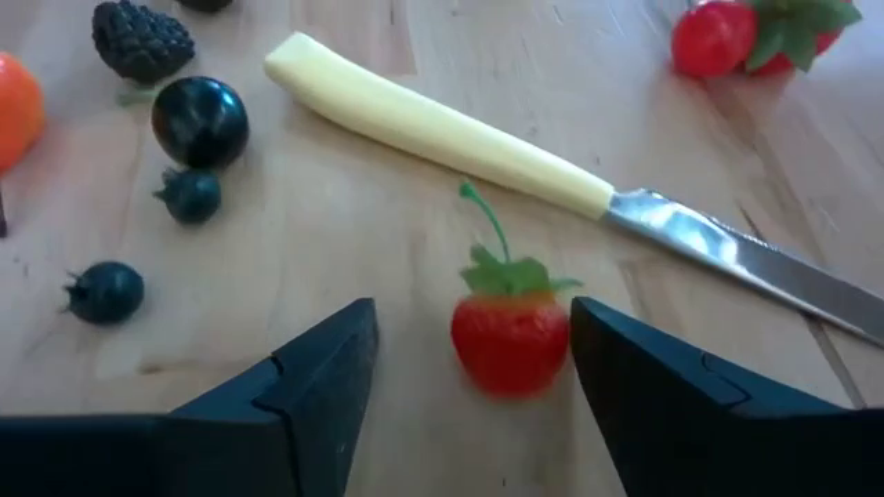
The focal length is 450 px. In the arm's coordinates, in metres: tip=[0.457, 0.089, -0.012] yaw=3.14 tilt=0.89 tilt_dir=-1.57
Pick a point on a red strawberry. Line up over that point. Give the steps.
Red strawberry: pixel (511, 319)
Spot straight below the gripper: (481, 322)
Error right in the picture: about 0.005 m
Error up in the picture: about -0.005 m
Picture right, in the arm's axes = (cos(yaw), sin(yaw)) = (cos(3.14), sin(3.14)) = (-1.000, 0.002)
Picture up, in the arm's axes = (-sin(yaw), cos(yaw)) = (-0.002, -1.000)
Move = error right * picture right + error up * picture up = 0.005 * (-1.000, 0.002) + (-0.005) * (-0.002, -1.000) = (-0.005, 0.005) m
New position = tip + move = (0.457, 0.089) + (-0.005, 0.005) = (0.452, 0.094) m
Length of the move = sqrt((-0.005)^2 + 0.005^2) = 0.007 m
Lined up before the move (within 0.02 m)? 0.007 < 0.02, so yes
